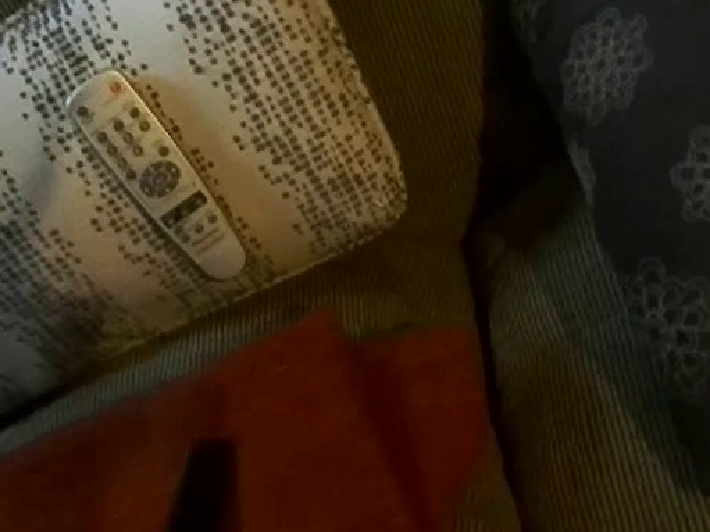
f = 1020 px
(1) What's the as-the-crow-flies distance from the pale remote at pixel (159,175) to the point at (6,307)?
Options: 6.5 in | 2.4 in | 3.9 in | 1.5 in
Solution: 6.5 in
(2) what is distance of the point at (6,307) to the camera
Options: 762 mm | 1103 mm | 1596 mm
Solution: 762 mm
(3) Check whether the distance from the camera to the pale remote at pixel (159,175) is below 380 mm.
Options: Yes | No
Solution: No
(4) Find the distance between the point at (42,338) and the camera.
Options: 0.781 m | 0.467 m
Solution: 0.781 m
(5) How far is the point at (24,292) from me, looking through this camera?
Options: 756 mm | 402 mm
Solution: 756 mm
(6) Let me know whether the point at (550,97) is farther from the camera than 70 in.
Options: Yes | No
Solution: No
